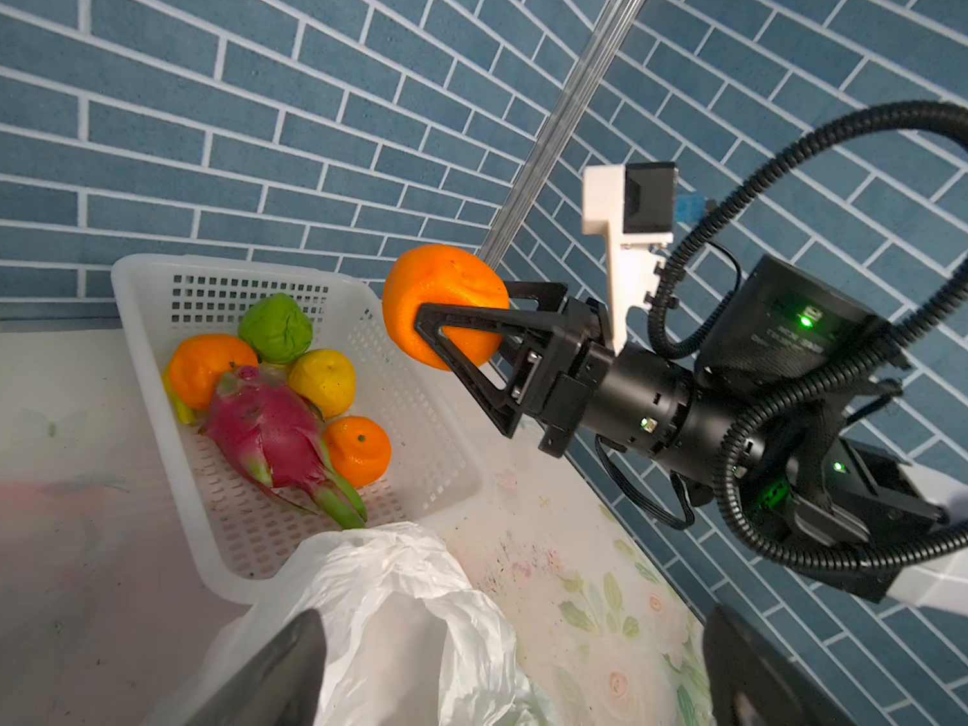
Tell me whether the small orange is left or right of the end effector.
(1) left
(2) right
1
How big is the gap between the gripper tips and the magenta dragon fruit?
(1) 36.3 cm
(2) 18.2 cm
1
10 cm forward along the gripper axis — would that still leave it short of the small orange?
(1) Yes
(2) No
1
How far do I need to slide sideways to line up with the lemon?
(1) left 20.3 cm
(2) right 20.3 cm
1
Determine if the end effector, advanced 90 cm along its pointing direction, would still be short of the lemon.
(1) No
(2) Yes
1
